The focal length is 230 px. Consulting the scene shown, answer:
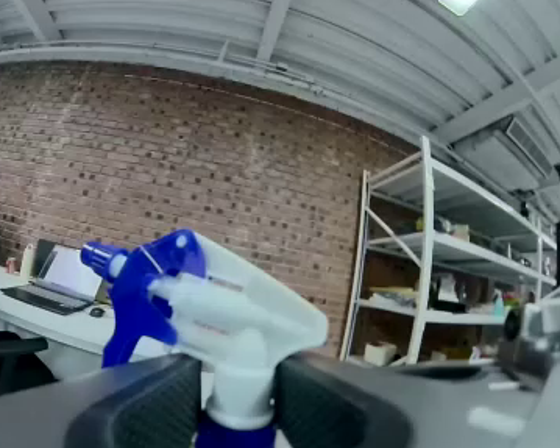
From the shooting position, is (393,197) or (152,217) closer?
(152,217)

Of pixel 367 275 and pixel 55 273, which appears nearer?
pixel 55 273

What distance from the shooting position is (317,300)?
1.626 metres

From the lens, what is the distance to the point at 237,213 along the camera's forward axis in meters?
1.508

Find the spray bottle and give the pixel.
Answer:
(203,306)

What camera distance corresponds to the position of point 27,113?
1033mm

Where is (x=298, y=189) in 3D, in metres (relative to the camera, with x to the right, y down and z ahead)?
(0.136, -0.245, 1.697)

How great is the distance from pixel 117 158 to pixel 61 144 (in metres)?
0.450

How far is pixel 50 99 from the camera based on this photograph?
1116 mm

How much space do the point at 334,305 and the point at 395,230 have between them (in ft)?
2.776

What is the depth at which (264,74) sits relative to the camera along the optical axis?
154.7cm

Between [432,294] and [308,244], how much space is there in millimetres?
934

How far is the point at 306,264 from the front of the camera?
5.359ft

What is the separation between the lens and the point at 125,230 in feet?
4.037

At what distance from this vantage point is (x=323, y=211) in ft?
5.724

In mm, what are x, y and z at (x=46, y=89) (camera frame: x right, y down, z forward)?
(-1694, -1081, 1103)

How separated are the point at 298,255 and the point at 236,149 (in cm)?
84.7
